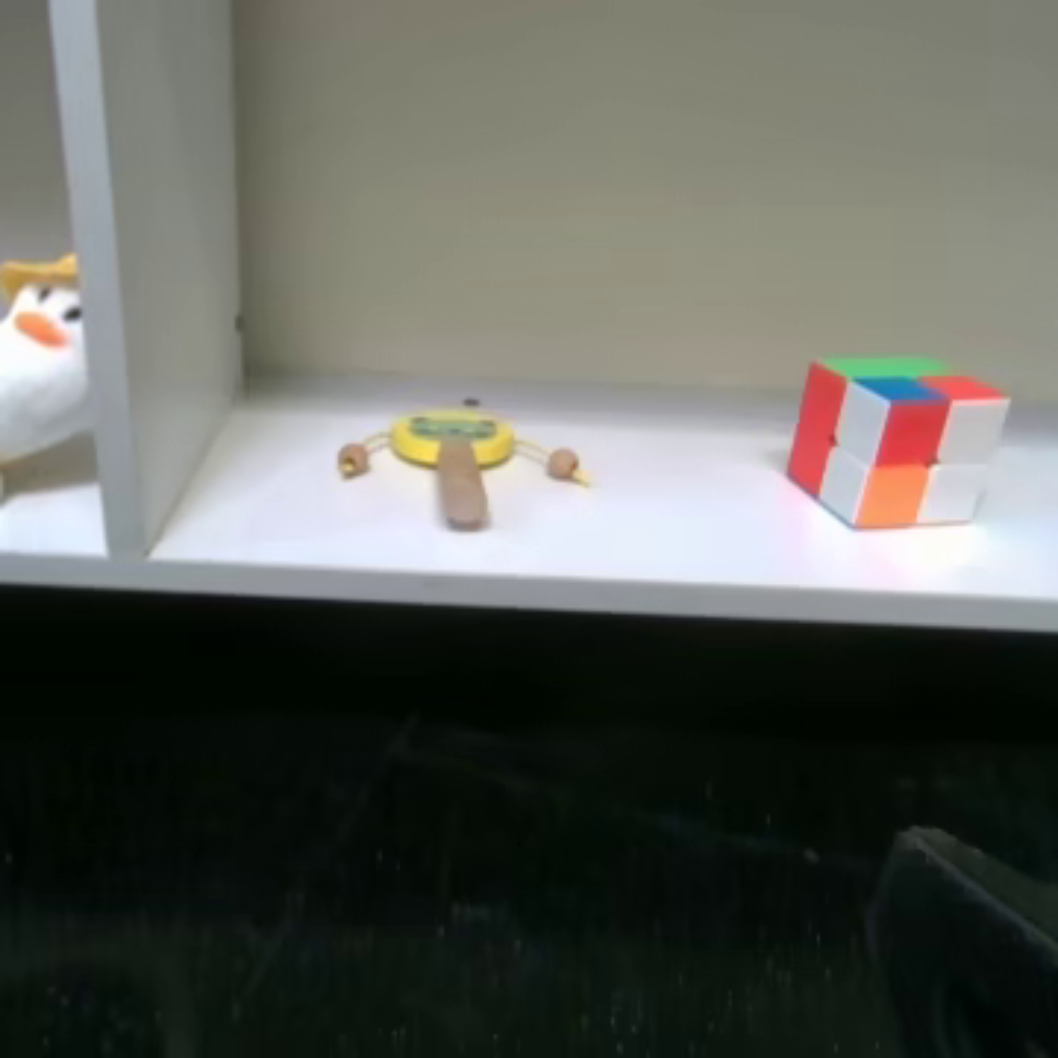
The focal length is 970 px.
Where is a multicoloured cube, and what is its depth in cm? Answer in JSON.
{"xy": [903, 421], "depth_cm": 33.5}
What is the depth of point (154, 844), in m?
0.323
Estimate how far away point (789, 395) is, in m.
0.485
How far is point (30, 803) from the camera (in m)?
0.338
